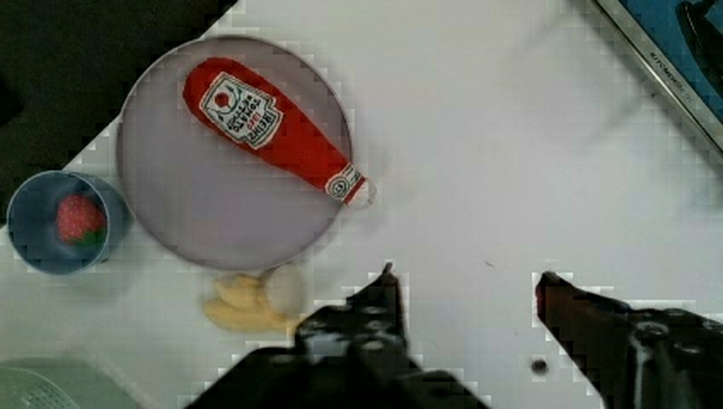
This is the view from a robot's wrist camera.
So how far away from us is the lilac round plate at <196, 212> in this picture? Roughly is fine. Reply in plain English.
The camera sees the lilac round plate at <196, 212> at a depth of 583 mm.

Find the red ketchup bottle. Give the pixel, then the depth in millimetres.
<271, 128>, 547 mm

Find a strawberry and give the pixel.
<79, 220>

What is the distance between point <210, 43> and point <370, 29>, measured point to point? Roughly is fine. Reply in plain English.
The straight-line distance between point <210, 43> and point <370, 29> is 174 mm.

Determine the distance from point <302, 297> to point <74, 329>. Roughly is fine. Reply in plain English.
The direct distance between point <302, 297> and point <74, 329> works out to 256 mm.

